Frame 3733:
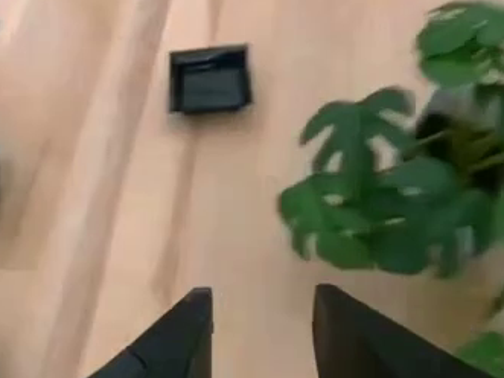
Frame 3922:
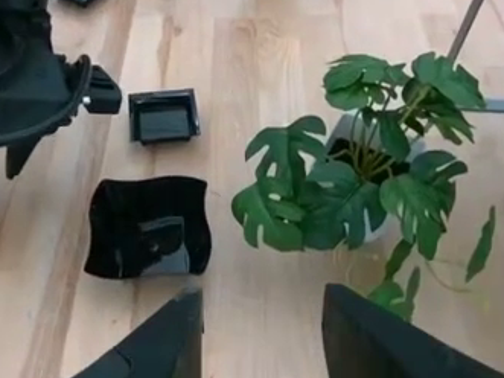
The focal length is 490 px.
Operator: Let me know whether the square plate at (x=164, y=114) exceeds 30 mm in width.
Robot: yes
